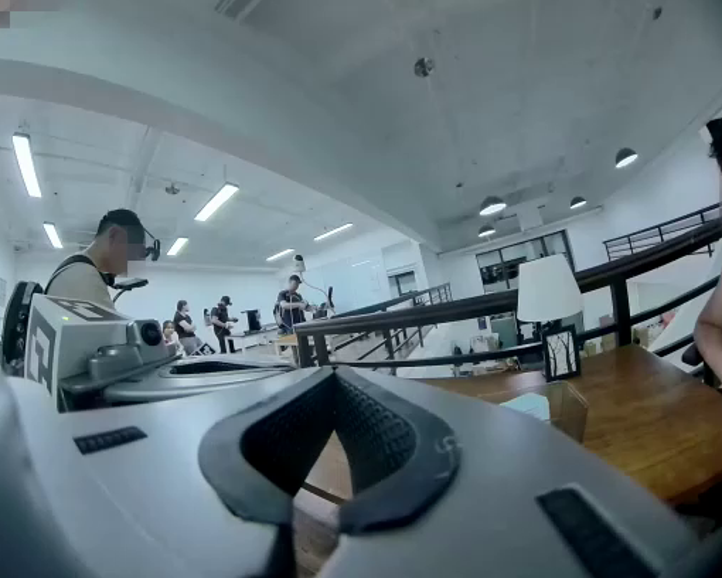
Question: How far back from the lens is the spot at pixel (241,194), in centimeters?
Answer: 309

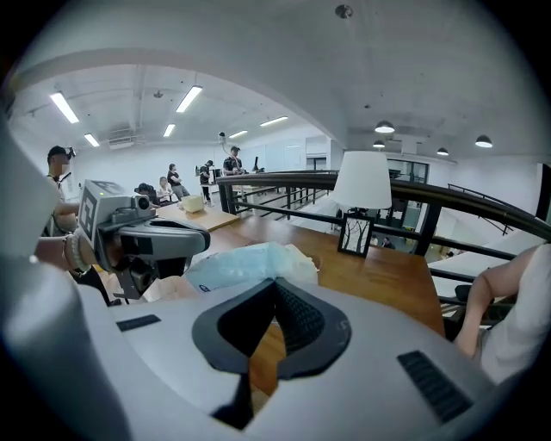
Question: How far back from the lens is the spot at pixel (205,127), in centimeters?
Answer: 410

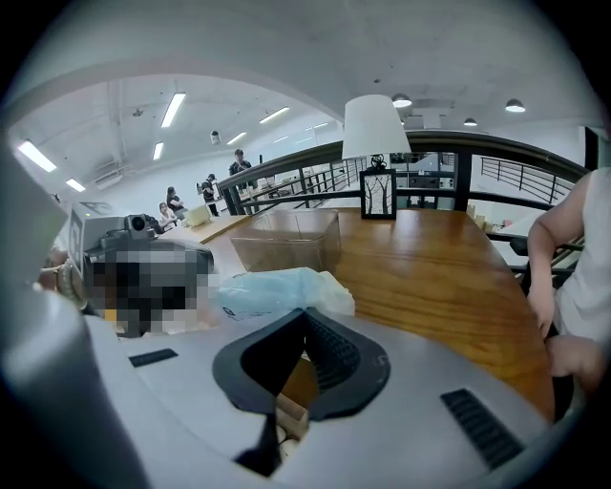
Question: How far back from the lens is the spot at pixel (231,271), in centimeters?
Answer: 33

